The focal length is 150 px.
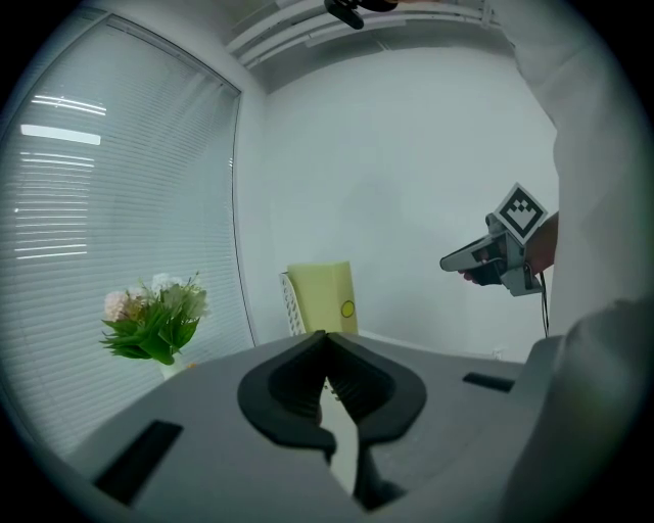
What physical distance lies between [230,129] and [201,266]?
0.90 meters

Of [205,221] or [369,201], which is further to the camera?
[369,201]

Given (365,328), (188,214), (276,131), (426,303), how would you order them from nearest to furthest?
1. (188,214)
2. (426,303)
3. (365,328)
4. (276,131)

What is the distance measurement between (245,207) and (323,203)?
1.508ft

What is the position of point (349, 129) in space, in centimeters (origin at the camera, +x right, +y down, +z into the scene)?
(13.9, -83.0, 79.6)

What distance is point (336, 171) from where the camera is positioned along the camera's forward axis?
0.84 m

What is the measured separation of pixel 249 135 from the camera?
850 millimetres

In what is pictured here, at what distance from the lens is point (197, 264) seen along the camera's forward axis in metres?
0.57

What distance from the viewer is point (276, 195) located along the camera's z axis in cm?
99.5

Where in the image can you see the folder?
(325, 297)

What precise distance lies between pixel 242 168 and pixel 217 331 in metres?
0.93

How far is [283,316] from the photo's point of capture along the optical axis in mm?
1005

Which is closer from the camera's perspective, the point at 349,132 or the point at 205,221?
the point at 205,221

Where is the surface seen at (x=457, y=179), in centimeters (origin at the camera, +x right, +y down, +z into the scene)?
(69.5, -43.7, 62.7)

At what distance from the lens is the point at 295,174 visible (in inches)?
36.86

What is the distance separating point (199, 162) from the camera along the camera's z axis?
1.859ft

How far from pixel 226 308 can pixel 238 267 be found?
22.9 cm

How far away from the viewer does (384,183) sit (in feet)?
2.49
